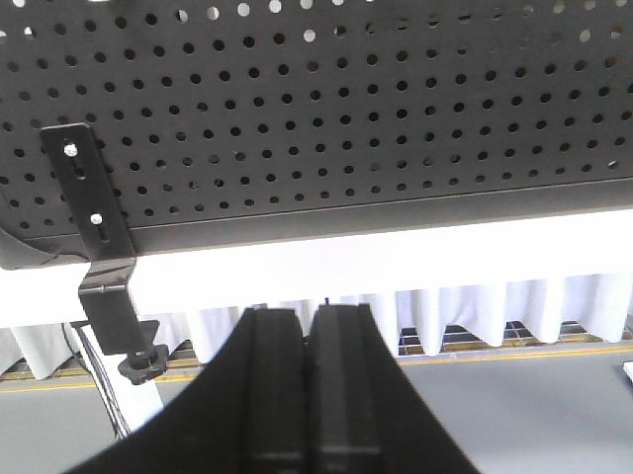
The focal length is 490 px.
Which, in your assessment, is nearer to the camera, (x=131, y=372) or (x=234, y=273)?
(x=234, y=273)

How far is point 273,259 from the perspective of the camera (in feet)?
0.99

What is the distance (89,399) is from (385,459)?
1.42 metres

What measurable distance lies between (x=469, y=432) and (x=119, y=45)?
1.13 meters

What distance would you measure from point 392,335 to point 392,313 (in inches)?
2.40

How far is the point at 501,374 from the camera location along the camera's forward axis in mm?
1231

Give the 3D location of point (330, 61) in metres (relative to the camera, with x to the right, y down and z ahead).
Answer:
(0.012, -0.082, 0.258)

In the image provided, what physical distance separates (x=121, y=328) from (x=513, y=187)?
25.4cm

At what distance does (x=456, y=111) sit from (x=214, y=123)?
13.7 centimetres

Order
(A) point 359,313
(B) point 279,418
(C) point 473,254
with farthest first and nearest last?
(C) point 473,254, (A) point 359,313, (B) point 279,418

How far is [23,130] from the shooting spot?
0.890 ft

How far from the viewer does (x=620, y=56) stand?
26.2 centimetres

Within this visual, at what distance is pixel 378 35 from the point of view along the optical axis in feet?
0.83

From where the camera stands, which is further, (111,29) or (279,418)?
(111,29)

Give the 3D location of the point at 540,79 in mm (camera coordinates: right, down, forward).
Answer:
(127, -75, 267)

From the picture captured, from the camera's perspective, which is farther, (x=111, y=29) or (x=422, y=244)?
(x=422, y=244)

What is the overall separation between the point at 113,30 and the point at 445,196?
0.21m

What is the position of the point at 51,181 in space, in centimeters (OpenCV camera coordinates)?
(-15.0, -2.0, 28.6)

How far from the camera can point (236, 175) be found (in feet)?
0.95

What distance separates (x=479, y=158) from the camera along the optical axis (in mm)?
292

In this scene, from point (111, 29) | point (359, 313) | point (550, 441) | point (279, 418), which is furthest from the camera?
point (550, 441)

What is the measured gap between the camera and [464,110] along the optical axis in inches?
10.79

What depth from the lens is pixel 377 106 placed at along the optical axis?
0.27 meters
